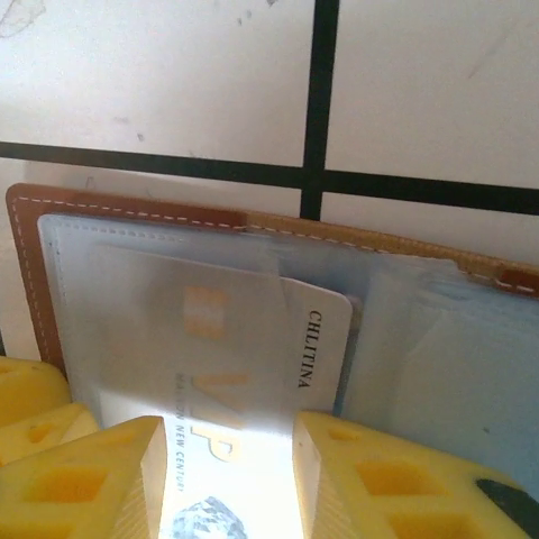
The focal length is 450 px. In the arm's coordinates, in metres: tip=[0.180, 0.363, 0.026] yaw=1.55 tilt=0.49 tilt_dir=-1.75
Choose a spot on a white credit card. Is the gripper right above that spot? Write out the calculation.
White credit card: at (216, 348)
Where the gripper would land: (240, 421)
Gap right in the image ~ -0.005 m
Gap up in the image ~ 0.018 m
Image right, in the arm's axes = (cos(yaw), sin(yaw)) = (cos(1.55), sin(1.55)) = (0.021, 1.000)
Image up, in the arm's axes = (-sin(yaw), cos(yaw)) = (-1.000, 0.021)
Move = gap right * image right + gap up * image up = -0.005 * (0.021, 1.000) + 0.018 * (-1.000, 0.021) = (-0.018, -0.005) m
New position = tip + move = (0.180, 0.363) + (-0.018, -0.005) = (0.162, 0.358) m
Distance to move = sqrt((-0.018)**2 + (-0.005)**2) = 0.019 m
Lined up (within 0.02 m)? 0.019 < 0.02, so yes
